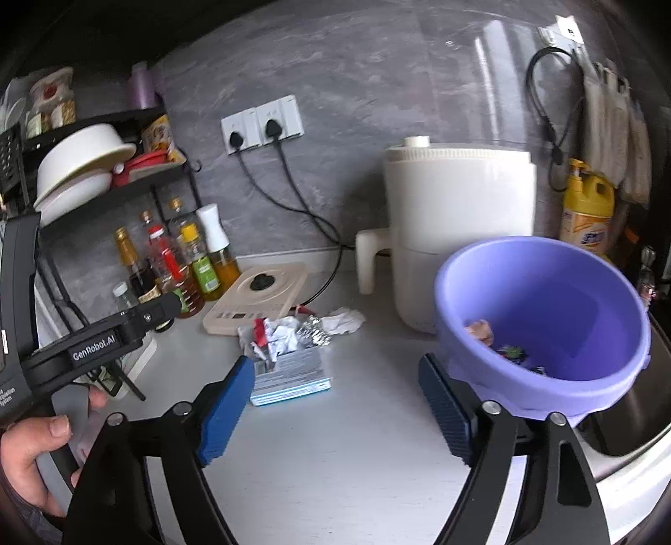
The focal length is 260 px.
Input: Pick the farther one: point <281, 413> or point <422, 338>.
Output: I think point <422, 338>.
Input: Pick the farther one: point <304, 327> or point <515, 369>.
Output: I think point <304, 327>.
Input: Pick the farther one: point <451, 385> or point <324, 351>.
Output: I think point <324, 351>.
